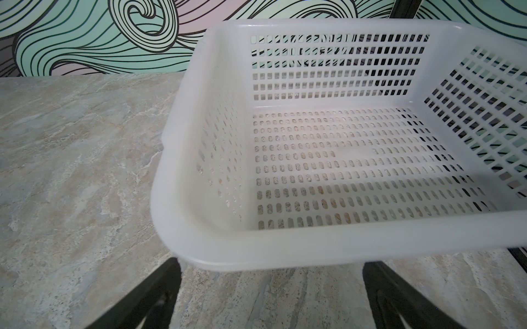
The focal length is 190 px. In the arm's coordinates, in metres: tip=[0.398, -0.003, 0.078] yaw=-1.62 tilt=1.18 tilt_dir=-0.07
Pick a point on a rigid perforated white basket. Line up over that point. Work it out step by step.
Rigid perforated white basket: at (313, 247)
Where the gripper would land: (268, 267)
Offset right in the image ≈ 0.016 m
Offset up in the image ≈ 0.000 m
Image right, in the arm's axes = (cos(yaw), sin(yaw)) = (cos(-1.62), sin(-1.62)) = (-0.049, -0.999)
Image up, in the arm's axes = (-sin(yaw), cos(yaw)) = (0.999, -0.049)
Move = offset right × image right + offset up × image up = 0.016 × (-0.049, -0.999) + 0.000 × (0.999, -0.049) = (-0.001, -0.016) m
Target = tip + move = (0.398, -0.003) + (-0.001, -0.016) = (0.397, -0.019) m
Length of the move = √((-0.001)² + (-0.016)²) = 0.016 m
Lined up before moving (within 0.02 m)? 0.016 < 0.02, so yes
